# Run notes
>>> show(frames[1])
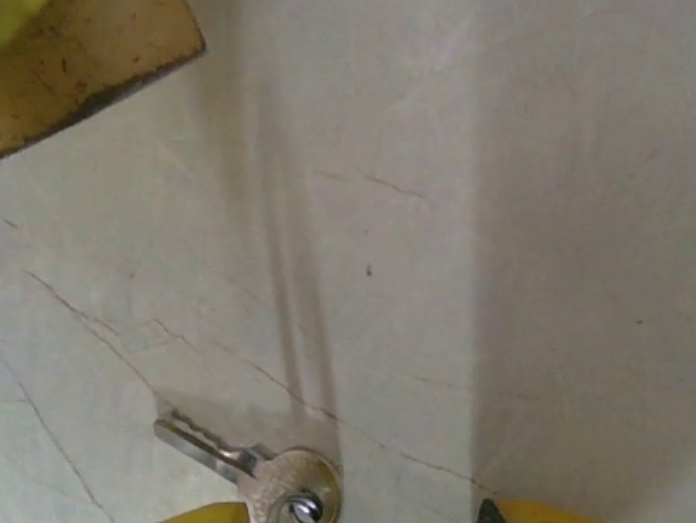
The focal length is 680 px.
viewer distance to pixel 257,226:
10.3cm
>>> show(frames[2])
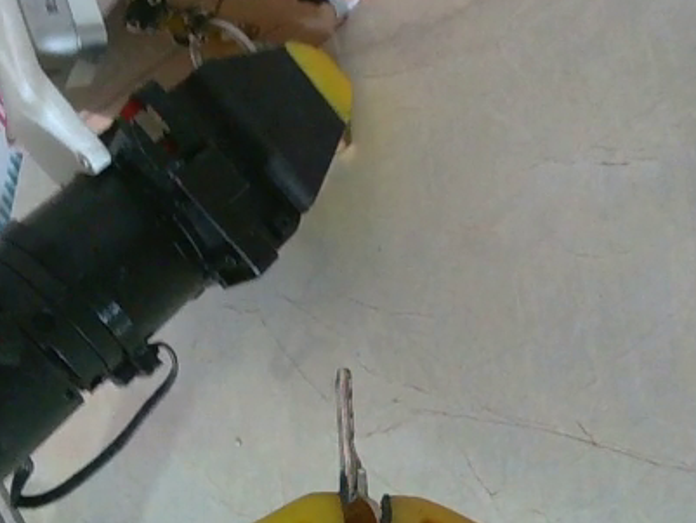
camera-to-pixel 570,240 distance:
20.4cm
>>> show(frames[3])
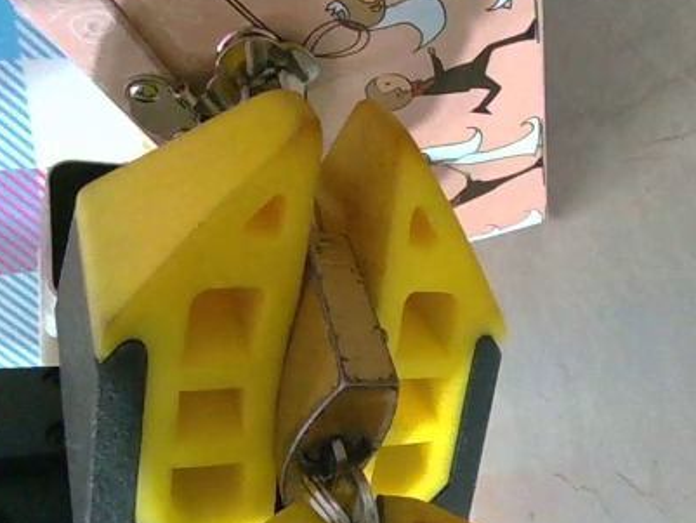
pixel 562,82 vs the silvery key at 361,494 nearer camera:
the silvery key at 361,494
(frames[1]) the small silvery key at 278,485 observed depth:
10.4cm
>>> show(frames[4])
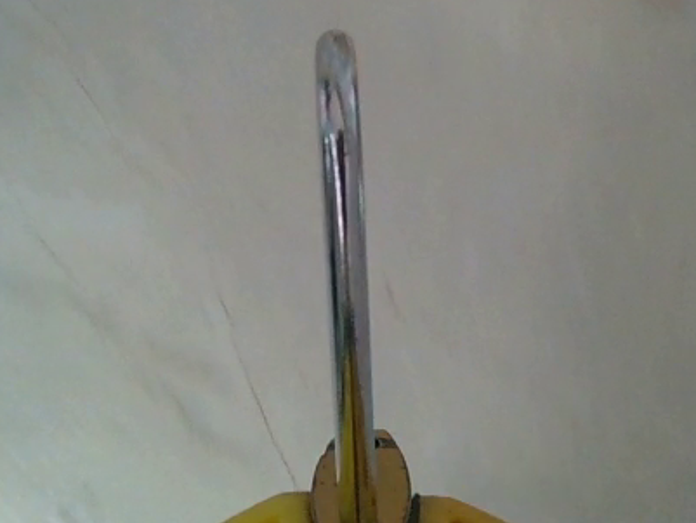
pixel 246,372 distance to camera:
16.5cm
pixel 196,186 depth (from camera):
17.2cm
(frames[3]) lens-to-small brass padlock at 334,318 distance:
8.6cm
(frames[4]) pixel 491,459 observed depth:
16.3cm
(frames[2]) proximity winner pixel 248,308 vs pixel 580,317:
pixel 580,317
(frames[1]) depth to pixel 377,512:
9.9cm
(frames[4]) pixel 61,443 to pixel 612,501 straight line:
13.3cm
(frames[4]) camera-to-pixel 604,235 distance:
17.3cm
